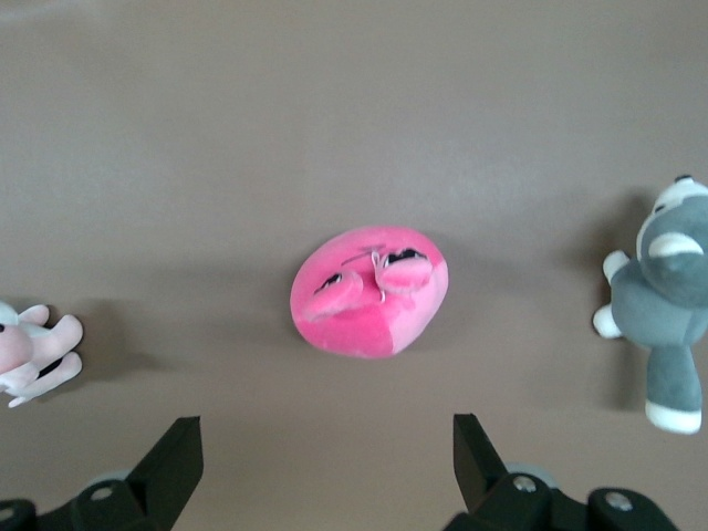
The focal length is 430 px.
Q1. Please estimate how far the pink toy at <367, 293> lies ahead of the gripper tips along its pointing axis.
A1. It's 0.261 m.

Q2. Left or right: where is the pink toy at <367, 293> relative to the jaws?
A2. My answer: right.

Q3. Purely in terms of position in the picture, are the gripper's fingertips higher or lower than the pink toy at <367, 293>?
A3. In the picture, the gripper's fingertips appear lower than the pink toy at <367, 293>.

